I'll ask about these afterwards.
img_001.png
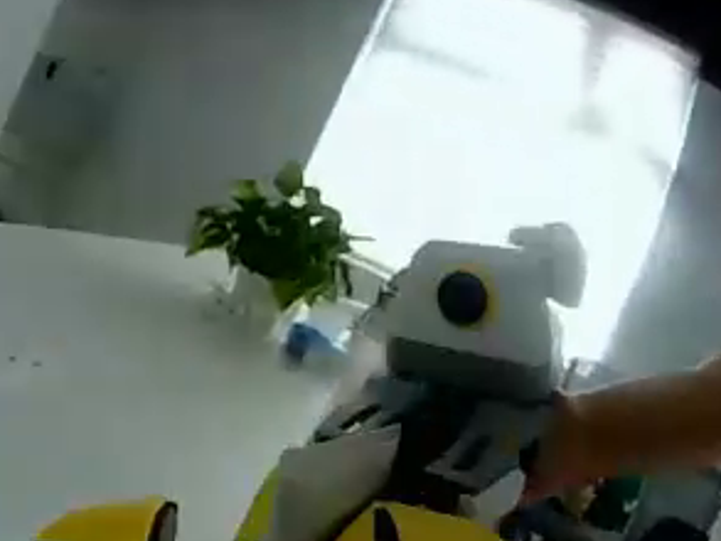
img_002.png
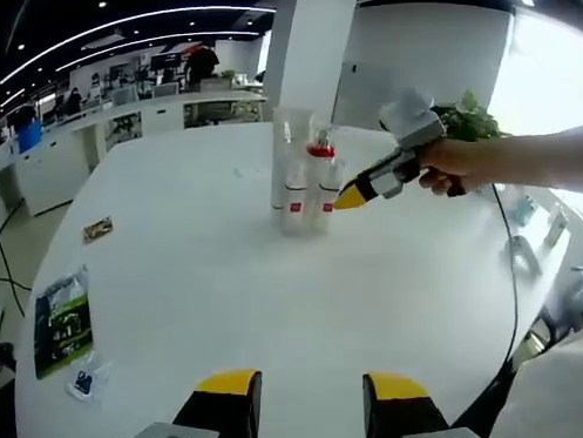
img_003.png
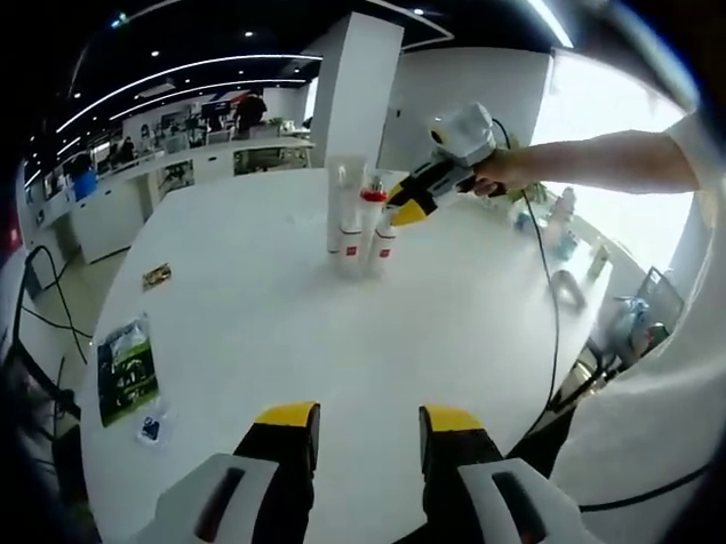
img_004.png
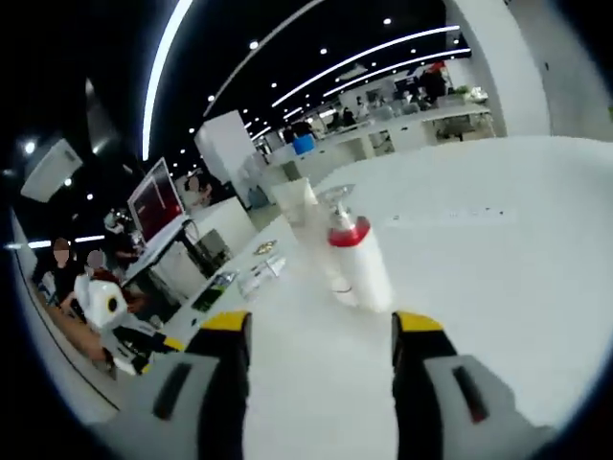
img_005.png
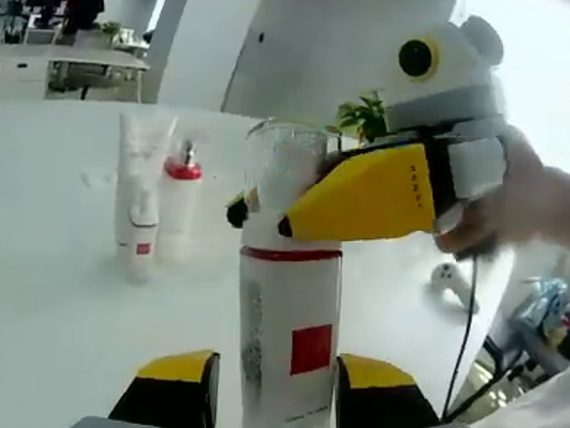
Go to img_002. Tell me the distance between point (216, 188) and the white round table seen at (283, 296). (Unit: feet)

About 1.0 ft.

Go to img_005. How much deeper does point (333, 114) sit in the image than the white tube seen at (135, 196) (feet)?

By about 7.8 ft.

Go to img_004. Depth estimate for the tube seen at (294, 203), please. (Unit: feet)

The tube seen at (294, 203) sits about 0.7 ft away.

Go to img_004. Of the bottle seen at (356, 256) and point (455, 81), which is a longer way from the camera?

Point (455, 81).

